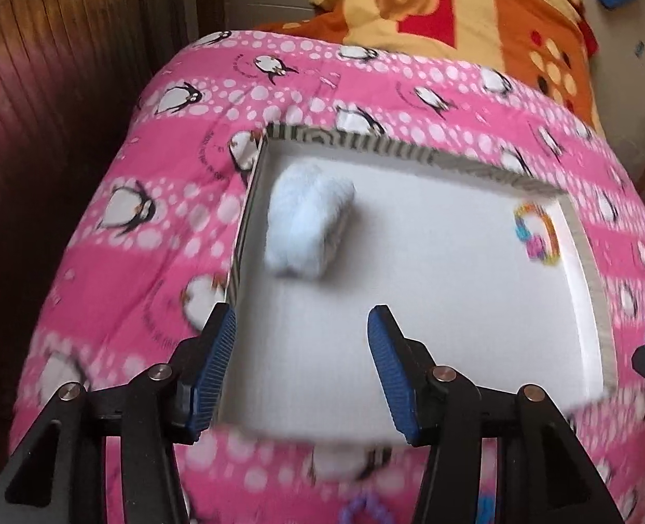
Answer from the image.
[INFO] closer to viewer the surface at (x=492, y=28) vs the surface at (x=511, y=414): the surface at (x=511, y=414)
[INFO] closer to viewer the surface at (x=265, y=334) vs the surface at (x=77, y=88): the surface at (x=265, y=334)
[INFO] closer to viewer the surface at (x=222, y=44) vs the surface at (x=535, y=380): the surface at (x=535, y=380)
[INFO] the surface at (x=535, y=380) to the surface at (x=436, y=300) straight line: 4.7 inches
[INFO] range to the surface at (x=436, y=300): 8.9 inches
